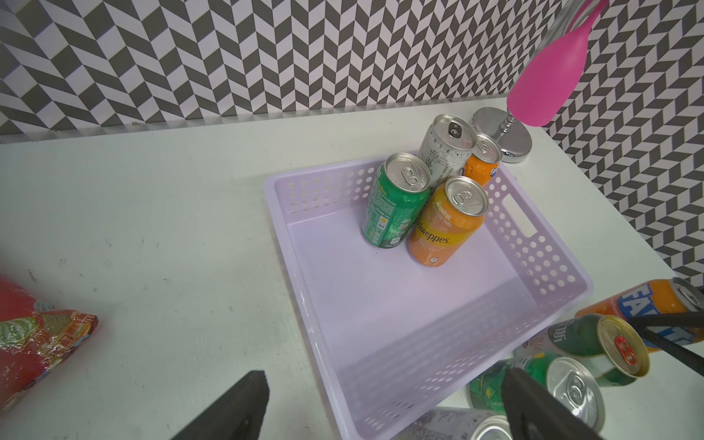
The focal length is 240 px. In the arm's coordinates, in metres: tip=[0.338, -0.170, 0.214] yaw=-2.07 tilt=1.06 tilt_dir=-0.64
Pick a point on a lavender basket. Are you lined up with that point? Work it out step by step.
Lavender basket: pixel (409, 327)
Where the gripper would land if lowered vertically: (338, 391)
Error right in the image ≈ 0.094 m
Error up in the image ≈ 0.070 m
Image right, in the arm's axes = (cos(yaw), sin(yaw)) = (cos(-2.07), sin(-2.07)) = (-0.479, -0.878)
Image up, in the arm's axes = (-sin(yaw), cos(yaw)) = (0.878, -0.479)
Move = error right × image right + error up × image up = 0.094 × (-0.479, -0.878) + 0.070 × (0.878, -0.479) = (0.016, -0.116) m
New position = tip + move = (0.338, -0.170) + (0.016, -0.116) = (0.354, -0.286) m
Distance to move = √(0.016² + (-0.116)²) = 0.117 m
Lined up (within 0.02 m)? 0.117 ≥ 0.02, so no
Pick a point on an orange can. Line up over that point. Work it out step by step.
Orange can: pixel (451, 219)
Where the gripper would land if lowered vertically: (338, 391)
Error right in the image ≈ 0.110 m
Error up in the image ≈ 0.156 m
Image right, in the arm's axes = (cos(yaw), sin(yaw)) = (cos(-2.07), sin(-2.07)) = (-0.479, -0.878)
Image up, in the arm's axes = (-sin(yaw), cos(yaw)) = (0.878, -0.479)
Move = error right × image right + error up × image up = 0.110 × (-0.479, -0.878) + 0.156 × (0.878, -0.479) = (0.084, -0.171) m
New position = tip + move = (0.338, -0.170) + (0.084, -0.171) = (0.422, -0.341) m
Distance to move = √(0.084² + (-0.171)²) = 0.191 m
Lined up already (within 0.02 m)? 0.191 ≥ 0.02, so no
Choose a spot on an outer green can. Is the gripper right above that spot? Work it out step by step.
Outer green can: pixel (399, 194)
Where the gripper would land if lowered vertically: (338, 391)
Error right in the image ≈ 0.051 m
Error up in the image ≈ 0.172 m
Image right, in the arm's axes = (cos(yaw), sin(yaw)) = (cos(-2.07), sin(-2.07)) = (-0.479, -0.878)
Image up, in the arm's axes = (-sin(yaw), cos(yaw)) = (0.878, -0.479)
Move = error right × image right + error up × image up = 0.051 × (-0.479, -0.878) + 0.172 × (0.878, -0.479) = (0.127, -0.127) m
New position = tip + move = (0.338, -0.170) + (0.127, -0.127) = (0.465, -0.297) m
Distance to move = √(0.127² + (-0.127)²) = 0.180 m
Lined up (within 0.02 m)? 0.180 ≥ 0.02, so no
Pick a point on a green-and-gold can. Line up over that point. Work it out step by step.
Green-and-gold can: pixel (595, 338)
Where the gripper would land if lowered vertically: (338, 391)
Error right in the image ≈ 0.245 m
Error up in the image ≈ 0.044 m
Image right, in the arm's axes = (cos(yaw), sin(yaw)) = (cos(-2.07), sin(-2.07)) = (-0.479, -0.878)
Image up, in the arm's axes = (-sin(yaw), cos(yaw)) = (0.878, -0.479)
Move = error right × image right + error up × image up = 0.245 × (-0.479, -0.878) + 0.044 × (0.878, -0.479) = (-0.079, -0.236) m
New position = tip + move = (0.338, -0.170) + (-0.079, -0.236) = (0.259, -0.406) m
Distance to move = √((-0.079)² + (-0.236)²) = 0.249 m
Lined up already (within 0.02 m)? 0.249 ≥ 0.02, so no
